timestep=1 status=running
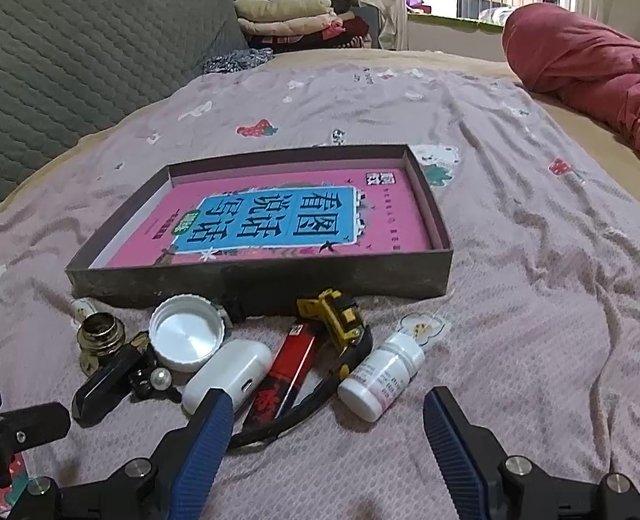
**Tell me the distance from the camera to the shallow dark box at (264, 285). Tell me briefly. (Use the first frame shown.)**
Roughly 242mm from the viewpoint.

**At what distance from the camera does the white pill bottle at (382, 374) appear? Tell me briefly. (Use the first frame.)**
Roughly 176mm.

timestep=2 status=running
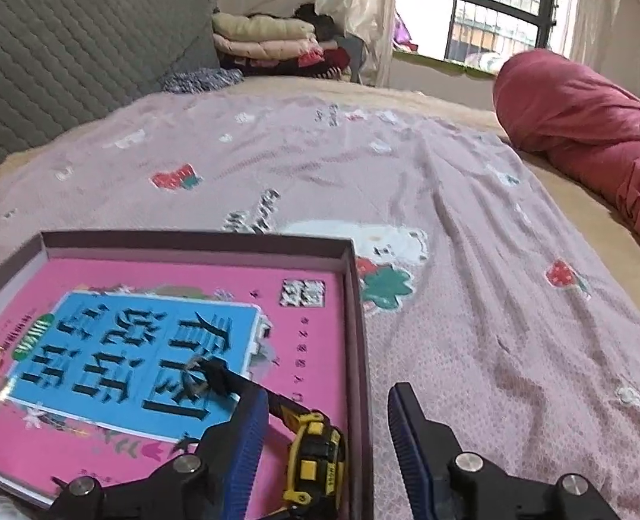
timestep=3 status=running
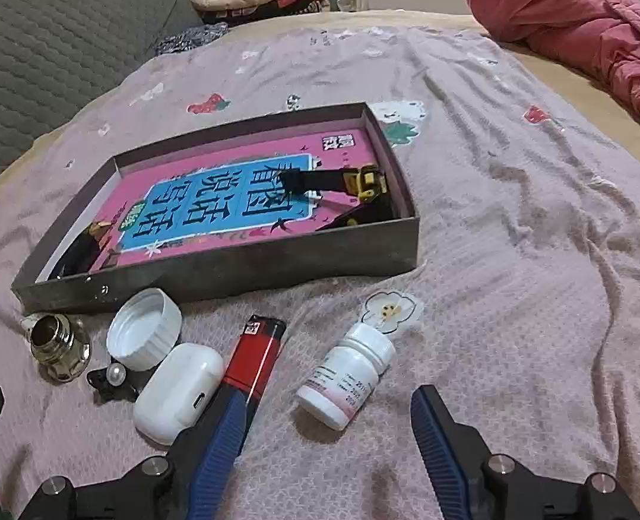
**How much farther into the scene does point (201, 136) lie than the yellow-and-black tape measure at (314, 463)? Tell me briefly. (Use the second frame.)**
Approximately 481mm.

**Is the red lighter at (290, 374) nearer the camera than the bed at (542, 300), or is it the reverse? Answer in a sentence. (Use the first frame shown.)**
The nearer one is the red lighter.

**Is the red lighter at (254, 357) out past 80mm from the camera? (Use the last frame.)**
yes

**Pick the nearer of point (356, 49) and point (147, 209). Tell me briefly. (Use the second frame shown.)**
Point (147, 209), by the look of it.

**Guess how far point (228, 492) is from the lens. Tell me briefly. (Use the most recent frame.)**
133mm or so.

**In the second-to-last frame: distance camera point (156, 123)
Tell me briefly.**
661mm.

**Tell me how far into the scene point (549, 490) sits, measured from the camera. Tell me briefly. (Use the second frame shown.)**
Estimated at 58mm.

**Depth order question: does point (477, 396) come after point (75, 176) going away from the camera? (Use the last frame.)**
no

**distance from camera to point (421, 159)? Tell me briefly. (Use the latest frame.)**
Approximately 323mm.

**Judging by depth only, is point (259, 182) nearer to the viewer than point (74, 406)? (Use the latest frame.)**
no

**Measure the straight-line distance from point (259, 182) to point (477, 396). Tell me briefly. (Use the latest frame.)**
Roughly 243mm.

